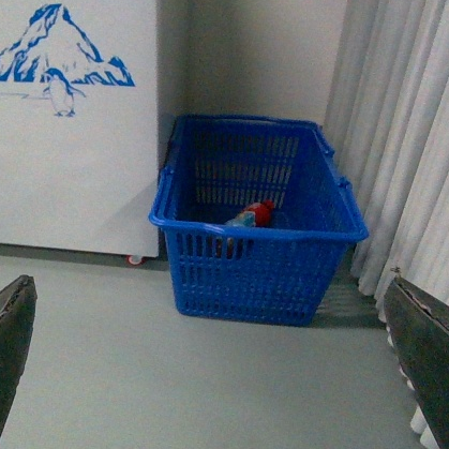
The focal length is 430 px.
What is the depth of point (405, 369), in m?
0.095
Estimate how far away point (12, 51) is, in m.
0.682
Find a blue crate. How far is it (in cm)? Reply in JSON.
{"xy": [258, 267], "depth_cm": 73.7}
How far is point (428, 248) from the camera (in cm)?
65.0
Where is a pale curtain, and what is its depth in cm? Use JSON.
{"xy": [438, 94], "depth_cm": 60.5}
